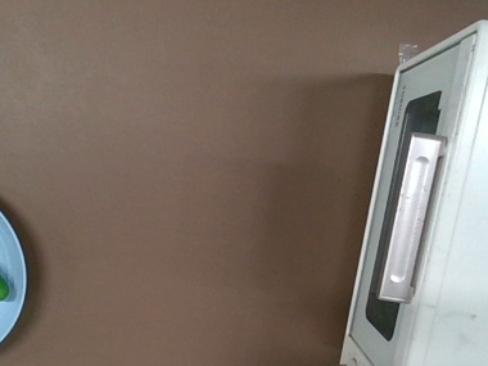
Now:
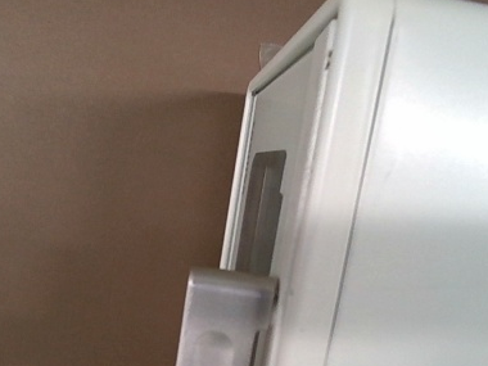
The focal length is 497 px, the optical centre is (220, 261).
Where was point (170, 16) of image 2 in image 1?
[348, 31]
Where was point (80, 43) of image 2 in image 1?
[298, 47]
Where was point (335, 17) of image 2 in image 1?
[476, 32]
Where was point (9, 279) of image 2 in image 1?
[249, 184]
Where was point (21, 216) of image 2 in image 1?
[258, 147]
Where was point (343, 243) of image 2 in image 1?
[477, 115]
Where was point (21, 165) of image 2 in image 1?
[261, 117]
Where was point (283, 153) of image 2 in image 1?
[438, 93]
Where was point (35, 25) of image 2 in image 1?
[274, 38]
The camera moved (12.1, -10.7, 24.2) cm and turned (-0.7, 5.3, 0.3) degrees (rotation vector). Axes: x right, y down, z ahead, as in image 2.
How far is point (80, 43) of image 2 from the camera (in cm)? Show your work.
Same point in image 1: (298, 47)
Lens distortion: small
With the camera's turn undone = (298, 47) rotated by (0.7, -5.3, -0.3) degrees = (251, 42)
Parallax in x = 251 - 80 = 171 px
Pixels from centre = 251 - 220 = 31 px
Depth = (focal length * move right - pixels from centre * move ahead) / parallax = (497 * 12.1 - 31 * 24.2) / 171 = (6013.7 - 750.2) / 171 = 5263.5 / 171 = 30.8 cm
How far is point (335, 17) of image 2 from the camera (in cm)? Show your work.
Same point in image 1: (476, 32)
Lens distortion: small
With the camera's turn undone = (476, 32) rotated by (0.7, -5.3, -0.3) degrees = (420, 33)
Parallax in x = 420 - 335 = 85 px
Pixels from centre = 420 - 220 = 200 px
Depth = (focal length * move right - pixels from centre * move ahead) / parallax = (497 * 12.1 - 200 * 24.2) / 85 = (6013.7 - 4840) / 85 = 1173.7 / 85 = 13.8 cm
